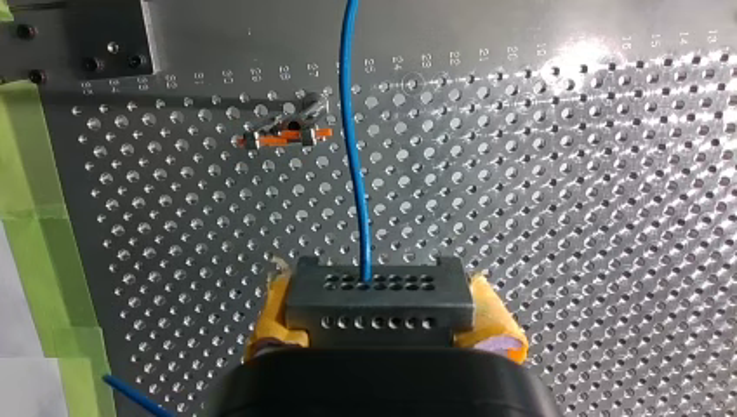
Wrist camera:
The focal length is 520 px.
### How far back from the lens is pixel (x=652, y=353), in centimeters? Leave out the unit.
44.0

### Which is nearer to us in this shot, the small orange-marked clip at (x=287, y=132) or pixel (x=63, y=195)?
small orange-marked clip at (x=287, y=132)

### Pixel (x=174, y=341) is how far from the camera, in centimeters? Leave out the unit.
42.8

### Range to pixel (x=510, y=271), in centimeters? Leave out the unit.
41.8

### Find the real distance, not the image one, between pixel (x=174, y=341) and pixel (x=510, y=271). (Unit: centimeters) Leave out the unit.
27.7

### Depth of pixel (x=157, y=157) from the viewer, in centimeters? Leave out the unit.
38.4

